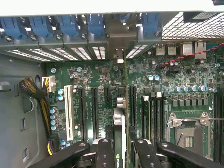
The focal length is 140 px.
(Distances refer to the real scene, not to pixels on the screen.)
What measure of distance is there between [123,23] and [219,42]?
7.35 inches

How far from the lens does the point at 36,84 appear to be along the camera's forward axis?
0.673ft

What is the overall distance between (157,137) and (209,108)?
0.10 metres

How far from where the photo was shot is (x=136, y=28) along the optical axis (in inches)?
4.52

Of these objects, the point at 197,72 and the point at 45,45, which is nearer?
the point at 45,45

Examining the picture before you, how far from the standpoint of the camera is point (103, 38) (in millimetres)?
115

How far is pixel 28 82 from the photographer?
0.16m

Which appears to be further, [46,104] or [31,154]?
[46,104]

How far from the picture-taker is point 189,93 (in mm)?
230

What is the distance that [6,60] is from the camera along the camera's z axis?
141mm

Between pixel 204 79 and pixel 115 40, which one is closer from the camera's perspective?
pixel 115 40

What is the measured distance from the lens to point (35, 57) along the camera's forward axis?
0.17 m

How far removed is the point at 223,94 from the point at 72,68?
25.0 cm

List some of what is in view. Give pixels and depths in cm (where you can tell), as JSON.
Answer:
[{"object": "green motherboard", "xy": [98, 80], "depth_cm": 22.5}, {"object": "open CPU socket", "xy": [188, 134], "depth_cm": 23.2}, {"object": "gpu", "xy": [119, 122]}]

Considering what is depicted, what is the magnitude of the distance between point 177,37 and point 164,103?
4.19 inches

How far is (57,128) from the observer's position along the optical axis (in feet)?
0.73

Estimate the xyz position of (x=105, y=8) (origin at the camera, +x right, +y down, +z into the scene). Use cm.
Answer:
(-0.3, -4.1, 7.3)

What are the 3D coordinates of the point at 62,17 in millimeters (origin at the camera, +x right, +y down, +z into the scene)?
(-35, -49, 98)
